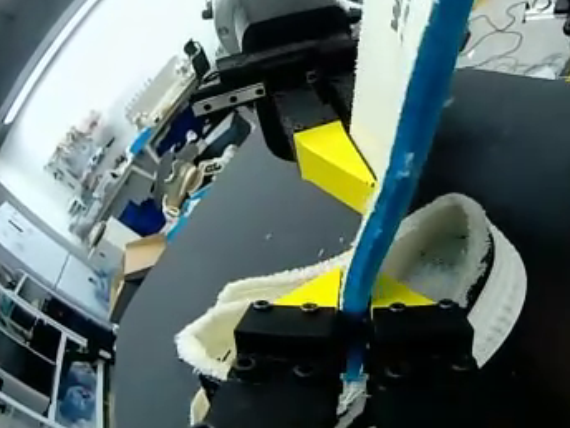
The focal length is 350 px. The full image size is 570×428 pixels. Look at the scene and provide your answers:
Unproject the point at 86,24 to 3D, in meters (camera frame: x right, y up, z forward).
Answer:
(-2.745, 2.226, 3.572)

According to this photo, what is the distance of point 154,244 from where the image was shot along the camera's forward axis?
1.52 meters

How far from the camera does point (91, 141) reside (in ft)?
13.84

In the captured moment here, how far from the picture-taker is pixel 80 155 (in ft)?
13.86

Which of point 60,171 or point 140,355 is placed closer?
point 140,355

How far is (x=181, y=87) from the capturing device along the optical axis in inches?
156.75

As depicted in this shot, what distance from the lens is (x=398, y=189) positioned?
0.217 feet

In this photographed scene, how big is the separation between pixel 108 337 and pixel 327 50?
154.67 inches

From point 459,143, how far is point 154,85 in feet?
14.97

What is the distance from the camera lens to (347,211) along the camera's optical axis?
30.1 centimetres

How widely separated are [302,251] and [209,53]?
14.090 feet

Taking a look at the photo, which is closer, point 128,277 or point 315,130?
point 315,130

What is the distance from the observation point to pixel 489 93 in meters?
0.23

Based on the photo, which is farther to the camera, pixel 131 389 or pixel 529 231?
pixel 131 389

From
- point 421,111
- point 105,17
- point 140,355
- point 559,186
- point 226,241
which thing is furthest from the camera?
point 105,17

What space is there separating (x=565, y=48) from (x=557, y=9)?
0.30 metres

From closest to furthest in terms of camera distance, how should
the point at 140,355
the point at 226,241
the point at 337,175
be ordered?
1. the point at 337,175
2. the point at 226,241
3. the point at 140,355

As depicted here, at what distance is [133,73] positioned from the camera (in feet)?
13.25

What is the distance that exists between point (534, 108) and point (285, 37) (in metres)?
0.18

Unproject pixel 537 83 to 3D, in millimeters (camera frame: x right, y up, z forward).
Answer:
(184, 90, 195)

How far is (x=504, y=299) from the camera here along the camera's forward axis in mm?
134

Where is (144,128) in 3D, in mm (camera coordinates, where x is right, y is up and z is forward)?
(-1813, 985, 4126)

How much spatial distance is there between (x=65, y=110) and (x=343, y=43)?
5.00m
